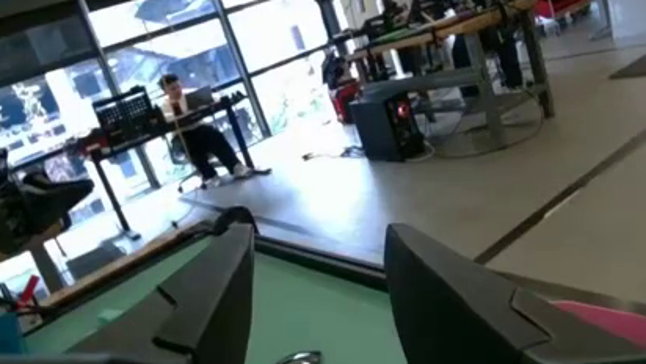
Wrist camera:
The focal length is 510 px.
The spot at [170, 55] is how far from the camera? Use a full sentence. The camera is separated from the spot at [170, 55] by 16.2 feet.
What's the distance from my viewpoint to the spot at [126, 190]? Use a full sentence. The spot at [126, 190] sits 15.0 feet from the camera.
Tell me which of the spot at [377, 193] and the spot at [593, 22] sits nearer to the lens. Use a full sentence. Depth-wise, of the spot at [377, 193] and the spot at [593, 22], the nearer is the spot at [377, 193].
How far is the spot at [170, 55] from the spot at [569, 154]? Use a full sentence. The estimated distance from the spot at [569, 154] to the spot at [170, 55] is 12.1 feet.
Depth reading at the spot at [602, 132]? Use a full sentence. Along the camera's viewing axis, the spot at [602, 132] is 10.0 feet out.
